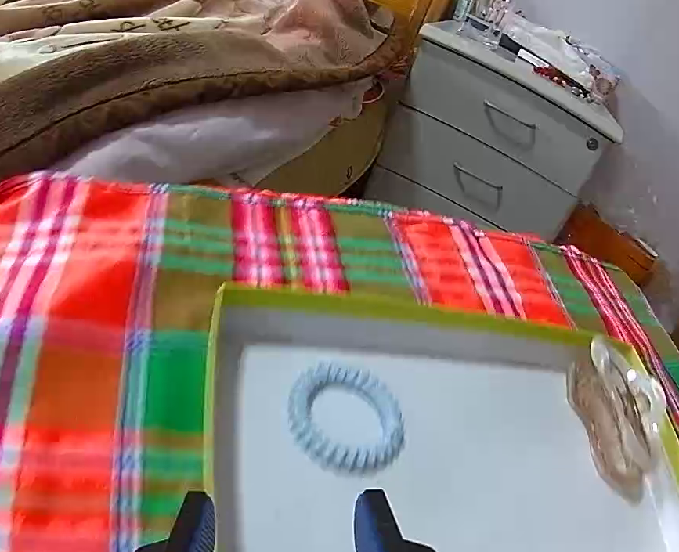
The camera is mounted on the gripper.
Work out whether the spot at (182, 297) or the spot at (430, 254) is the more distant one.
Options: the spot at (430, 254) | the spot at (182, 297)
the spot at (430, 254)
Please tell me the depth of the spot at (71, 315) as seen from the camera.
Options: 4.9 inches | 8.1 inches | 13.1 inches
8.1 inches
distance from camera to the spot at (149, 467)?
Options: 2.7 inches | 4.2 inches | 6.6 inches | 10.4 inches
6.6 inches
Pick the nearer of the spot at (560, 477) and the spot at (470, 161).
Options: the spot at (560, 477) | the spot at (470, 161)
the spot at (560, 477)
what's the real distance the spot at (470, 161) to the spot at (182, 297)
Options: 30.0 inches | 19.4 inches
30.0 inches
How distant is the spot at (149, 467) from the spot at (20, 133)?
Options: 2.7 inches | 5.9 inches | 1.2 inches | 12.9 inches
12.9 inches
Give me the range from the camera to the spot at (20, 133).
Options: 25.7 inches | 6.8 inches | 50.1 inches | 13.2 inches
13.2 inches
